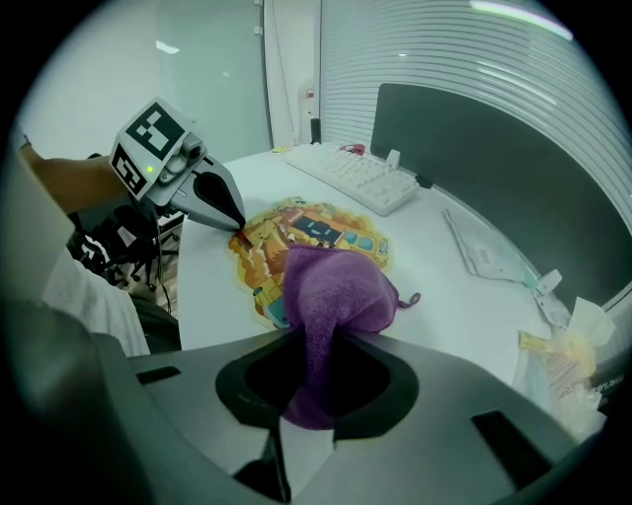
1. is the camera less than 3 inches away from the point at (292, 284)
nope
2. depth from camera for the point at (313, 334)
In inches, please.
The camera sees the point at (313, 334) at a depth of 3.8 inches.
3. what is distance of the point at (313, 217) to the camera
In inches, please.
The depth of the point at (313, 217) is 9.5 inches.
